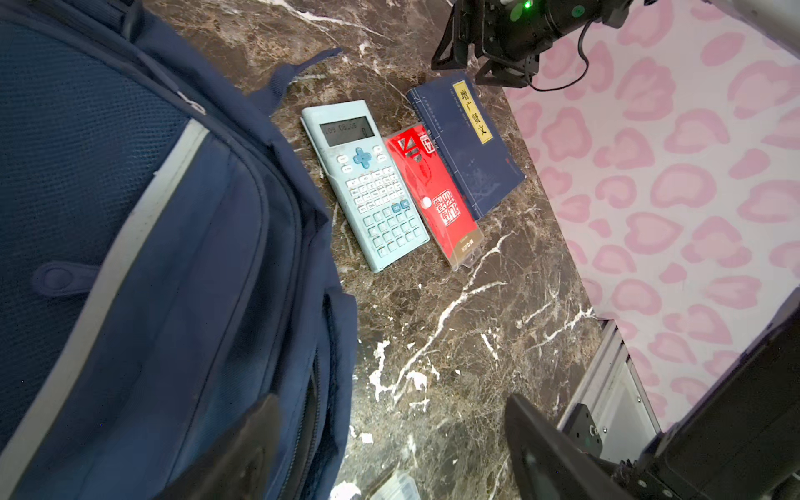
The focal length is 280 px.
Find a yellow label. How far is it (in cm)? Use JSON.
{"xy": [481, 129], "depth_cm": 42.7}
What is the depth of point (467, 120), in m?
0.414
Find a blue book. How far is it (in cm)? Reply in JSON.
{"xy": [487, 174], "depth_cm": 41.2}
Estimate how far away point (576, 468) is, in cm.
6.3
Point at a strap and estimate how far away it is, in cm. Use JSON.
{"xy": [268, 98], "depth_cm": 26.2}
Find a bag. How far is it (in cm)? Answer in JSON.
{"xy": [179, 377], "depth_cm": 14.0}
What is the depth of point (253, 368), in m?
0.153
